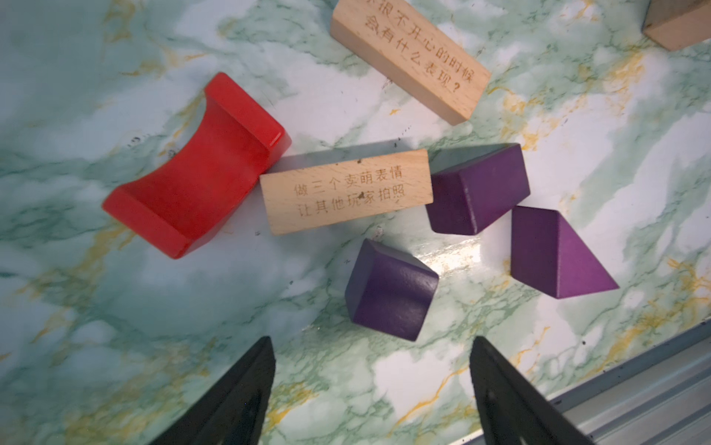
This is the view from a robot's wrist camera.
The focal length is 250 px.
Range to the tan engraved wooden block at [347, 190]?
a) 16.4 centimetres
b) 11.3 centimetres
b)
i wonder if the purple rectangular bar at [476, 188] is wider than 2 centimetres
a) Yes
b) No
a)
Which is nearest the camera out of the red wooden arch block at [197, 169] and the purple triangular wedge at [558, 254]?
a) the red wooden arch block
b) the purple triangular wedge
a)
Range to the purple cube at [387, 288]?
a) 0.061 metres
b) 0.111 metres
b)
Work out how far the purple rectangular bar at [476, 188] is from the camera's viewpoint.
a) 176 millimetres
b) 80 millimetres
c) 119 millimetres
c)
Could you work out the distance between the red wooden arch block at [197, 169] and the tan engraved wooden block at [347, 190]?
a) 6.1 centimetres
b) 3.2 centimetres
a)
